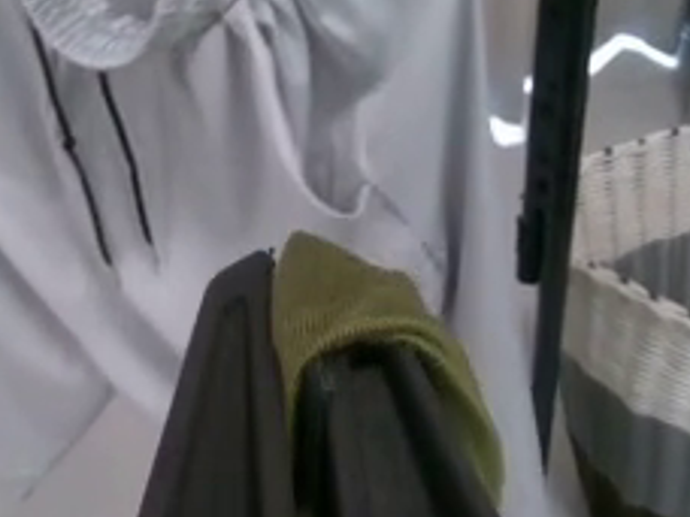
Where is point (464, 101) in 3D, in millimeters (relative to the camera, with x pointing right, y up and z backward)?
(56, 77, -509)

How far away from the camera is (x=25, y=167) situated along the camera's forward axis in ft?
1.798

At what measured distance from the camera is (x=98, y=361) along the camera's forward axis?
25.17 inches

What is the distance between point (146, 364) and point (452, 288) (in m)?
0.202

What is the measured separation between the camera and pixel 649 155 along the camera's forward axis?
3.489 feet

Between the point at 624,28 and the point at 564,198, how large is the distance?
50.05 inches

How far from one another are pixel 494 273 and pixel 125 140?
22.5cm

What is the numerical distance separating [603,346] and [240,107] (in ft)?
1.876

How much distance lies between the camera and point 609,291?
0.913 m

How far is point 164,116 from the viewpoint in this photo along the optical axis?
1.699 feet

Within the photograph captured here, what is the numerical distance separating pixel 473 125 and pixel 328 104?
7.5cm

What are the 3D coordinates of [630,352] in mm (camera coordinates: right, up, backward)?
(252, -86, -939)

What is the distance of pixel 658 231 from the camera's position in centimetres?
113.3

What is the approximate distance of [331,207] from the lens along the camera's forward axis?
1.726 feet

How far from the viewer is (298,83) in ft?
1.595

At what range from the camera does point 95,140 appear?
1.750 ft

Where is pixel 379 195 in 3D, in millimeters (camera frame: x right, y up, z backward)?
(15, 33, -528)
